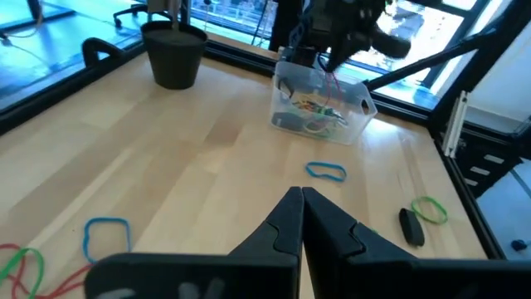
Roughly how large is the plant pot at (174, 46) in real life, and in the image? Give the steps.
True size ≈ 11.0 cm
Edge pixels: (163, 86), (174, 30)
Apparent size = √((174 - 163)² + (86 - 30)²) = 57 px
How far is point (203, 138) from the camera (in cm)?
45.5
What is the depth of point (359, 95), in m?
0.575
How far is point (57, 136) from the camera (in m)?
0.383
